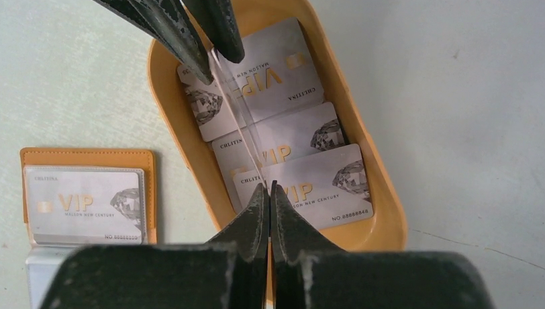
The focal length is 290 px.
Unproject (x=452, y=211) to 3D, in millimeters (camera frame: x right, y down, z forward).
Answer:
(125, 40, 199)

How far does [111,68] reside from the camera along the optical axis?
8.29 inches

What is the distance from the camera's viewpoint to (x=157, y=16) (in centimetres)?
9.8

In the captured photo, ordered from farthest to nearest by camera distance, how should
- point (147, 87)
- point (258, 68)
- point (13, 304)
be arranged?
point (13, 304) > point (147, 87) > point (258, 68)

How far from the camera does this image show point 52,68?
0.704 feet

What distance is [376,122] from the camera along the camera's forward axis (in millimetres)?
198

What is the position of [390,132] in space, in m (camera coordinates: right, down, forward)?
(0.080, -0.015, 0.198)

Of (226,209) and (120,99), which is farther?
(120,99)

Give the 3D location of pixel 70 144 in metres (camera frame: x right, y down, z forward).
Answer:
(-0.154, -0.007, 0.218)

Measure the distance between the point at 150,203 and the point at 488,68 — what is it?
0.820 ft

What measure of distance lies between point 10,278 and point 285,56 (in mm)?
280

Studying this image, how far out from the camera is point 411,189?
200mm

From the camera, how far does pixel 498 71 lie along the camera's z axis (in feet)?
0.617

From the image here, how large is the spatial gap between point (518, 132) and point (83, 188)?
30.5cm

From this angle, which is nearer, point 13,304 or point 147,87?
point 147,87

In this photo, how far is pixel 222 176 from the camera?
0.648 ft

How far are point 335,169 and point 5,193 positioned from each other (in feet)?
0.842

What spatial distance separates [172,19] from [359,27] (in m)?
0.139

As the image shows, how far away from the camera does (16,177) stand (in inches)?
8.86

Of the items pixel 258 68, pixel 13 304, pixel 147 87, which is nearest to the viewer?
pixel 258 68

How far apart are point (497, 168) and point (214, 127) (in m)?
0.193

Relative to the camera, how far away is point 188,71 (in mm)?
191

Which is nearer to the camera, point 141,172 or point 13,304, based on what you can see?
point 141,172
